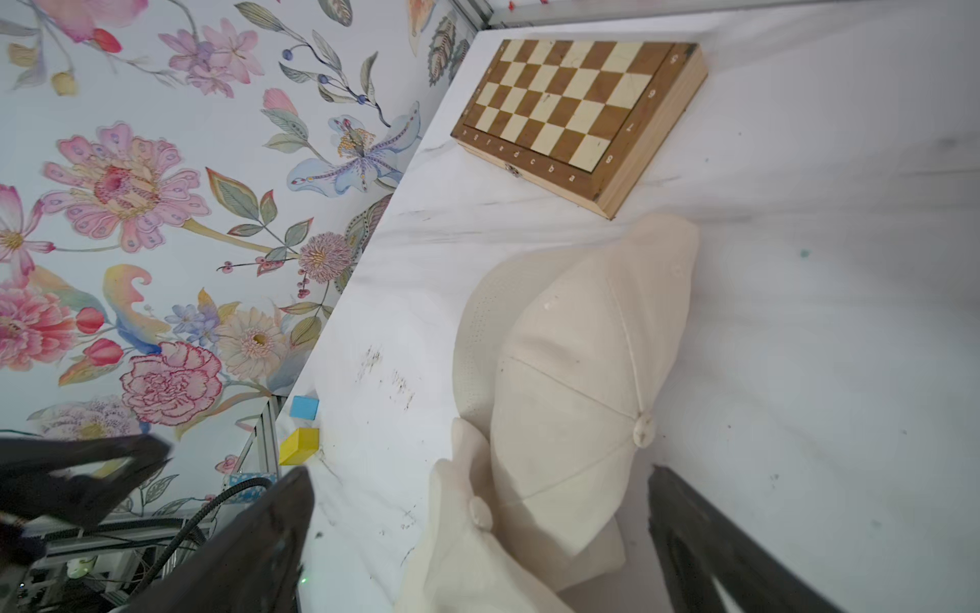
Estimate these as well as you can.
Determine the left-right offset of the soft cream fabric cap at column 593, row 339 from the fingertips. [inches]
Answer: right 2.2
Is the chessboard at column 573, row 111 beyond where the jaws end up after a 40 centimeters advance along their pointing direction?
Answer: No.
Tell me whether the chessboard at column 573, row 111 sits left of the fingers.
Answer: No.
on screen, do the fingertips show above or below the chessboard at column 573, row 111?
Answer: Below.
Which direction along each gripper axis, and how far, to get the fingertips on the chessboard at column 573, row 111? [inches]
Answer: right 3.0, then up 3.4, then forward 10.2
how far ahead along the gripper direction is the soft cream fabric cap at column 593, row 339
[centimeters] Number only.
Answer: 7.9
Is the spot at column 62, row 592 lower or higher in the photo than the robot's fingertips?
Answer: Lower.
